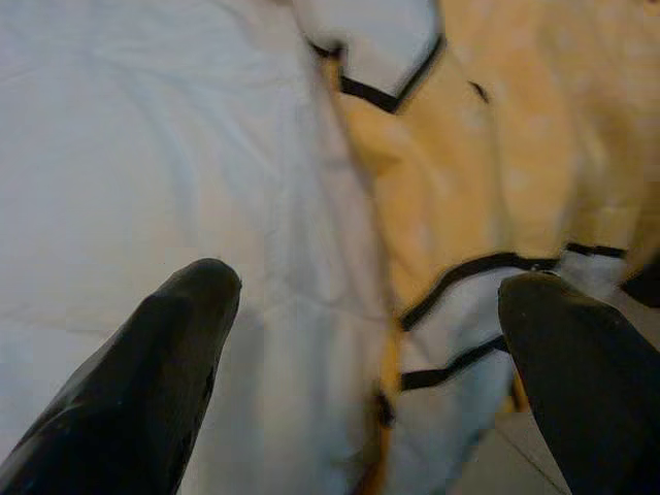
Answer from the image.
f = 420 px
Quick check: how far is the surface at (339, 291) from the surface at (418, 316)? 0.034 metres
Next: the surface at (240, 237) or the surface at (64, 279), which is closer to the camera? the surface at (64, 279)
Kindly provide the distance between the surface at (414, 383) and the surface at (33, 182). 0.168 metres
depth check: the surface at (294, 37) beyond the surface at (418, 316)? yep
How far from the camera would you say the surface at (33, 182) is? 0.158 metres
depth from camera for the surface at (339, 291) 0.175 metres
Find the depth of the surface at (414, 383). 0.168 metres
